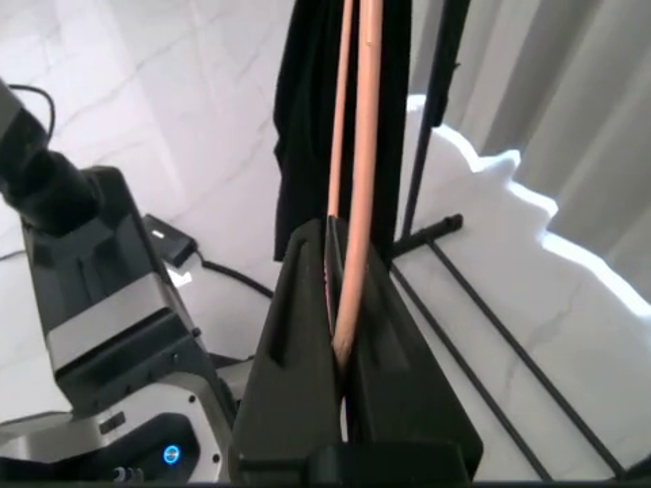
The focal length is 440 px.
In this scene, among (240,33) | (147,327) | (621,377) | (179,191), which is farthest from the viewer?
(240,33)

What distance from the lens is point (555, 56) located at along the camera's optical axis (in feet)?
3.838

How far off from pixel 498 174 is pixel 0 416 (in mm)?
1554

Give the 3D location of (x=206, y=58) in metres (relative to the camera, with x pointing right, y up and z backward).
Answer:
(-0.508, 0.787, -1.820)

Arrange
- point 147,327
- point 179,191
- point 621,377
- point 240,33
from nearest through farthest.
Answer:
point 147,327 → point 621,377 → point 179,191 → point 240,33

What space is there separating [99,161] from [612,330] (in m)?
1.647

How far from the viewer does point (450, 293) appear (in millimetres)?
1234

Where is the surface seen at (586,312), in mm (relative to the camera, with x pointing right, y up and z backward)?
(670, -177, -1187)

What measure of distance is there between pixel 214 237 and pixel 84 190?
0.802 m

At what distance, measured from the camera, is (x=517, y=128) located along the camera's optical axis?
1387 mm

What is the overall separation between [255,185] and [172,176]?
28.8cm

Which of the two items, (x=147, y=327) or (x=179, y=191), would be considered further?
(x=179, y=191)

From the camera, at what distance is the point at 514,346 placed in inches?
44.88

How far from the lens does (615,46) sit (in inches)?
39.74

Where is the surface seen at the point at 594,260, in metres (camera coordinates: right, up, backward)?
(0.741, -0.047, -1.274)

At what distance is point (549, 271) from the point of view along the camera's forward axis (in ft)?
4.130

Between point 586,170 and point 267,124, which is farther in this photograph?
point 267,124

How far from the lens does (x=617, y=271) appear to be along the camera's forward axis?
4.060ft

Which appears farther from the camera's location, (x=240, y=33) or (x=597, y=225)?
(x=240, y=33)

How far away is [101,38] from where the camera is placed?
196.5cm

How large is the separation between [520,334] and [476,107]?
2.358ft

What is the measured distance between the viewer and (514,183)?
56.44 inches

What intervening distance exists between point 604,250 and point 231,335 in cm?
103.3
